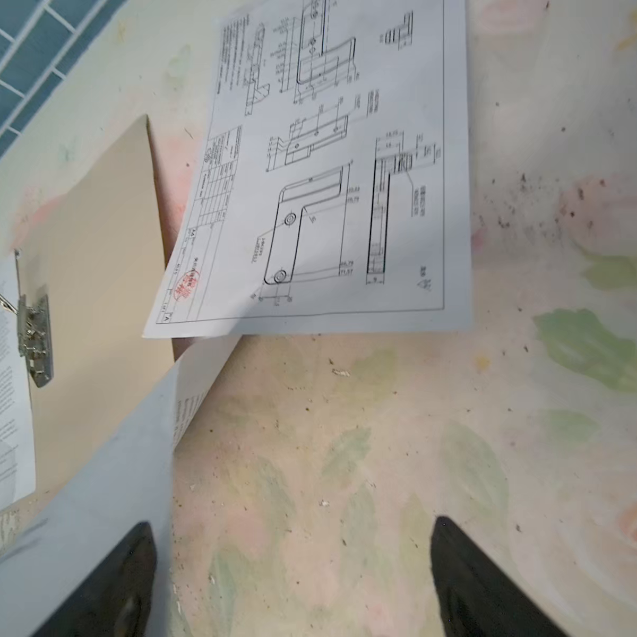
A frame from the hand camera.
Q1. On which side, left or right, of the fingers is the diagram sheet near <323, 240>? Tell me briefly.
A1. Right.

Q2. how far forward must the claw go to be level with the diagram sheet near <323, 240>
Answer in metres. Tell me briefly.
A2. Close to 0.191 metres.

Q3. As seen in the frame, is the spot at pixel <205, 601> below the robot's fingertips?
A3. Yes.

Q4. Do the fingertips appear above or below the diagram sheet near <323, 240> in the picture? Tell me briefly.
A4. The fingertips appear below the diagram sheet near <323, 240> in the picture.

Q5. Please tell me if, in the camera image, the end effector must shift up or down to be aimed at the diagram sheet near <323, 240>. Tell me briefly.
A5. That's a move up.

